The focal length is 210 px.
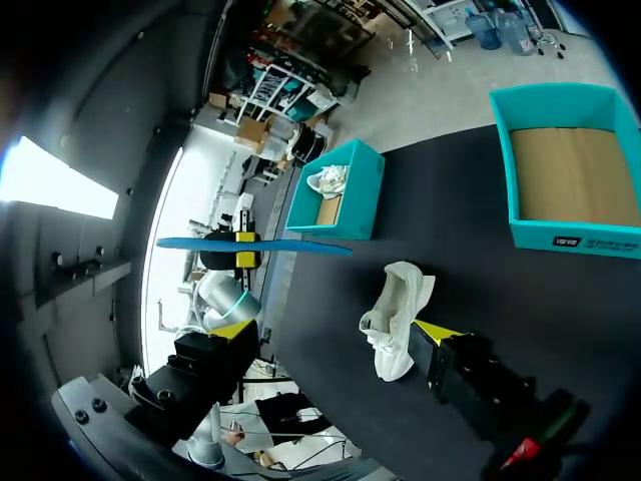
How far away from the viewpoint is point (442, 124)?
4.509 ft

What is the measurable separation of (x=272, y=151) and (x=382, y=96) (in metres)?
1.619

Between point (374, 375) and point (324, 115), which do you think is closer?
point (374, 375)

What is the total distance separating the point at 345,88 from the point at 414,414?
3.537 meters

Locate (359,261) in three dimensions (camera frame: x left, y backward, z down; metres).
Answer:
(-0.079, -0.671, 0.045)

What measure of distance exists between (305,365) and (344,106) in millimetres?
3467

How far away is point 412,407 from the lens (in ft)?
1.232

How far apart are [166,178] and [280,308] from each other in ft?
14.506

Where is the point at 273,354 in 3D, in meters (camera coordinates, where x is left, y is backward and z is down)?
(0.329, -1.004, 0.582)

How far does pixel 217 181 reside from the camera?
4.068 m

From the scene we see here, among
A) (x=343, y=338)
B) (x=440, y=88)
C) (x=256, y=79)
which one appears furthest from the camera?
(x=256, y=79)

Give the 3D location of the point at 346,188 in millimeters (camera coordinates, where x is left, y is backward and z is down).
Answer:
(-33, -579, -164)

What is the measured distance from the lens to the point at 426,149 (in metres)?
0.541

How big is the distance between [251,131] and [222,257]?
8.755 ft

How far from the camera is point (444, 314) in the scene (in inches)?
15.92

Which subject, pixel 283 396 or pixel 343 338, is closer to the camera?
pixel 343 338

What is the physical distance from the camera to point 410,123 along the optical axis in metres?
1.676

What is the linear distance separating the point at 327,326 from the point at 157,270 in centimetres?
469.3

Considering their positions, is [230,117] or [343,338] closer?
[343,338]

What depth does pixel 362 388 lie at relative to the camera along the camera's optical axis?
51.3 centimetres

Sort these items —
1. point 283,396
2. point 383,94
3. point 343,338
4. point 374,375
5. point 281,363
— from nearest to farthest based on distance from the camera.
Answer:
point 374,375, point 343,338, point 281,363, point 283,396, point 383,94

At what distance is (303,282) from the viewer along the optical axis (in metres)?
0.916

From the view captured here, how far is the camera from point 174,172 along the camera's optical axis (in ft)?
11.340
